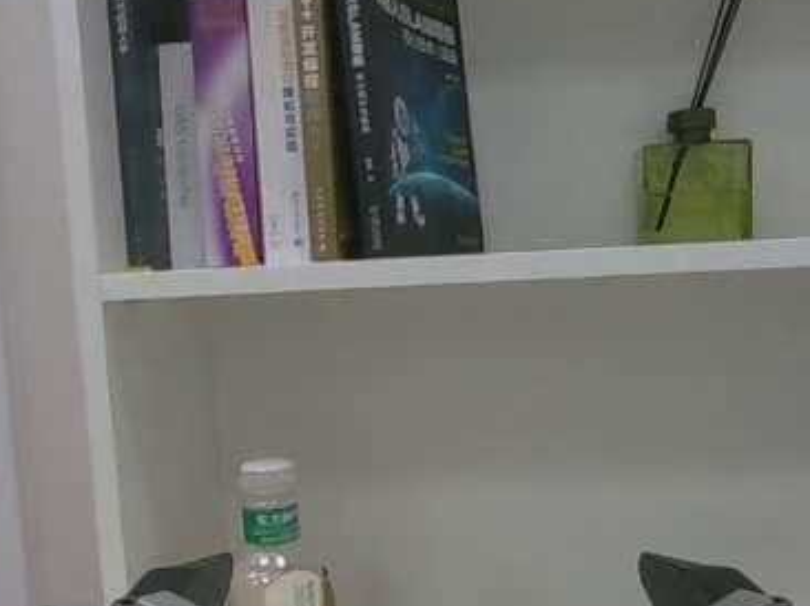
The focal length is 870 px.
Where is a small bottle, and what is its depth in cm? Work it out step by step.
Position in the image: (707, 204)
Edge pixels: (642, 175), (751, 175)
Apparent span = 751 − 642 = 109 px
Real span ≈ 9.1 cm
Depth = focal length × real span / apparent span = 870 × 9.1 / 109 = 72.6 cm
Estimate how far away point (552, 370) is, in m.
0.812
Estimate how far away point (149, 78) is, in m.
0.640
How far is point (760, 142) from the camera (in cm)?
77.2
